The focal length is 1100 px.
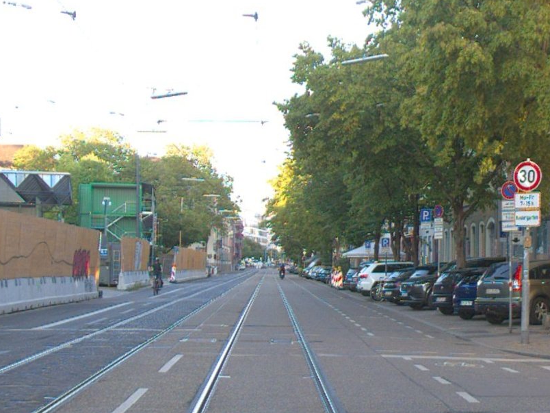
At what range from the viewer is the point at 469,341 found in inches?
943

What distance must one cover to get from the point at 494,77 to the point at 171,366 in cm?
1011

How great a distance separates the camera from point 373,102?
35090 mm

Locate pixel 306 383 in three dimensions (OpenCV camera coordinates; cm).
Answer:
(40, 219, 1427)

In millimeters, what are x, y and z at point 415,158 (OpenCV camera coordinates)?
(4780, -1557, 37473)

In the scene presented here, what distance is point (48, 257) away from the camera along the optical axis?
41.2m

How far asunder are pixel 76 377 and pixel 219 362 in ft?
9.62

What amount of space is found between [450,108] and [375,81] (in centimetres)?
1131

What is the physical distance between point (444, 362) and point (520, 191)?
9076 millimetres

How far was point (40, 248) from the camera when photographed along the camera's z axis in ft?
130

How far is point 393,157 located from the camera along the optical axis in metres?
42.4

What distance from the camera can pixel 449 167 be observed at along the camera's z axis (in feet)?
137

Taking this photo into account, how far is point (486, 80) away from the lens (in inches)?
891

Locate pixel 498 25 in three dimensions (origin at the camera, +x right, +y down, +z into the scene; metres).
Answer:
(5.07, -3.90, 24.95)

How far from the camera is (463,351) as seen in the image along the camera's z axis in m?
20.6

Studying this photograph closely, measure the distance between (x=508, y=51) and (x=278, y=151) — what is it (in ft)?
151

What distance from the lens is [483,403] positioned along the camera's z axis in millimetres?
12287

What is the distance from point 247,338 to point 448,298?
13.1 metres
